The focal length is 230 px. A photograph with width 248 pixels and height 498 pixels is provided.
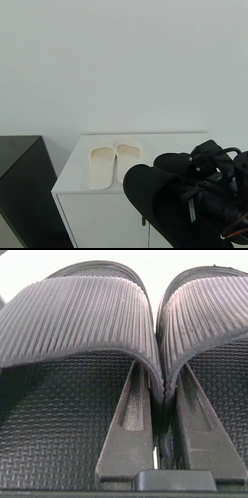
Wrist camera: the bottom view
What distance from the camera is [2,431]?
110 mm

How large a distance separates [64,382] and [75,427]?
2.5 centimetres

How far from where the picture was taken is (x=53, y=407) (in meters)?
0.116

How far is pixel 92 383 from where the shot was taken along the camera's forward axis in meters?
0.119

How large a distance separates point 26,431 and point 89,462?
0.114 feet

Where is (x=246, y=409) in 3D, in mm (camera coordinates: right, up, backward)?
(60, -18, -106)

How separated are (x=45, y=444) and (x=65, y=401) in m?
0.022

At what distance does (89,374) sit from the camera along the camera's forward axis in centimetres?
12.1

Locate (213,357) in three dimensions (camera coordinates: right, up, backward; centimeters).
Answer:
(4.7, 0.8, -11.4)

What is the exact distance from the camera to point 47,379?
12.2cm

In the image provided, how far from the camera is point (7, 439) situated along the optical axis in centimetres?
10.8

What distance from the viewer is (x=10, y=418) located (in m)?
0.113

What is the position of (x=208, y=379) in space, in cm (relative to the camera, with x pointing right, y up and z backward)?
(4.3, -0.3, -11.2)

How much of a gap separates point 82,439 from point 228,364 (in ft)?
0.270

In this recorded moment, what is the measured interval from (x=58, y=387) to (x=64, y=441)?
0.028 meters

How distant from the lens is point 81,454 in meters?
0.102

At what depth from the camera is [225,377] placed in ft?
0.368
